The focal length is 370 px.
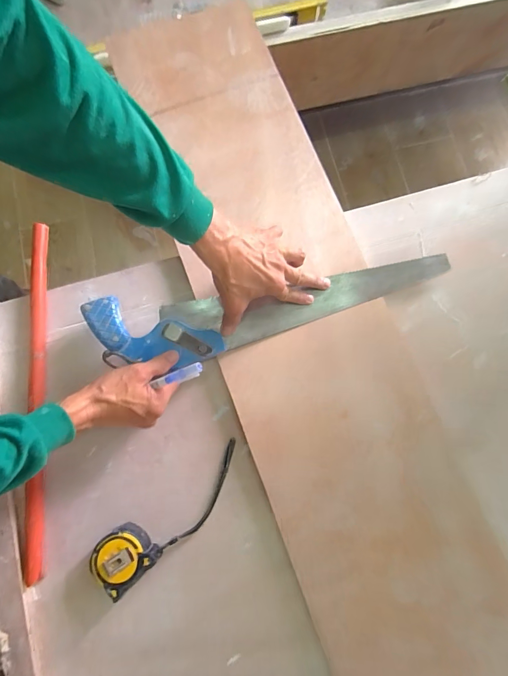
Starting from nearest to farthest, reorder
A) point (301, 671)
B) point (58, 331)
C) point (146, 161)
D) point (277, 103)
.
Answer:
point (146, 161), point (301, 671), point (58, 331), point (277, 103)

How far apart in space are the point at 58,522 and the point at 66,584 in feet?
0.25

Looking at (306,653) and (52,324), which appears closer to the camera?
(306,653)

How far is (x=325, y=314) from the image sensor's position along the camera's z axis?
51.1 centimetres

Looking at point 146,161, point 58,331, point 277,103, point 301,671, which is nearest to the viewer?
point 146,161

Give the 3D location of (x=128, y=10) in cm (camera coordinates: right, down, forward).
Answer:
(-29.9, -77.9, 87.6)

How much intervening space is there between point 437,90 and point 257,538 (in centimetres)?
145.9

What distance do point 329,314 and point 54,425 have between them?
0.36 m

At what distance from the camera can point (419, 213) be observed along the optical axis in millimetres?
559

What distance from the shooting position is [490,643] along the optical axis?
1.370ft

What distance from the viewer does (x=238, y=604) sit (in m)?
0.45

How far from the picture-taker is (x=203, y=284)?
51.9cm

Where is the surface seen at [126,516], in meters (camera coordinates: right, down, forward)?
(-0.163, 0.228, 0.470)

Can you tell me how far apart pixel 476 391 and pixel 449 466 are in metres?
0.11

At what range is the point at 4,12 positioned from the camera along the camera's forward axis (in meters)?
0.21

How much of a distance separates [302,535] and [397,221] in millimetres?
462

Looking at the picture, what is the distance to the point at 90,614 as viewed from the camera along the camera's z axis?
1.479ft

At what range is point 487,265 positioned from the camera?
1.795ft

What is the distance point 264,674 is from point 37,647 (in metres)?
0.27

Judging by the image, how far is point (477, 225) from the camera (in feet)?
1.83

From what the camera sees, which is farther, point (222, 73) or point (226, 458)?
point (222, 73)

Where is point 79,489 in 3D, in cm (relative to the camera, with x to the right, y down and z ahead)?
(-22.6, 19.5, 47.7)

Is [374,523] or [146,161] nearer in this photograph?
[146,161]
